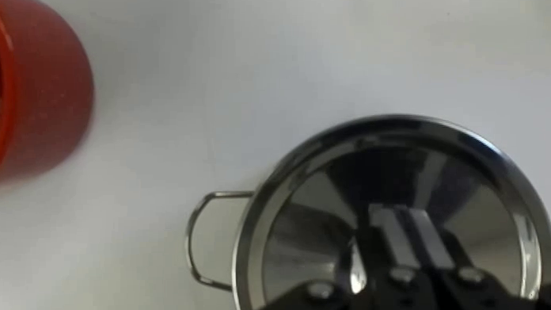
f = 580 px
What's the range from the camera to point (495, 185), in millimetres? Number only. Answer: 178
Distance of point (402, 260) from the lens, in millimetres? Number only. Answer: 137
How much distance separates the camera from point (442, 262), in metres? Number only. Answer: 0.136
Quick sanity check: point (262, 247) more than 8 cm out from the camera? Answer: yes
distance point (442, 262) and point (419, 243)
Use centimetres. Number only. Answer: 1.0
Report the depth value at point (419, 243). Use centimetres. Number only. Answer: 14.4
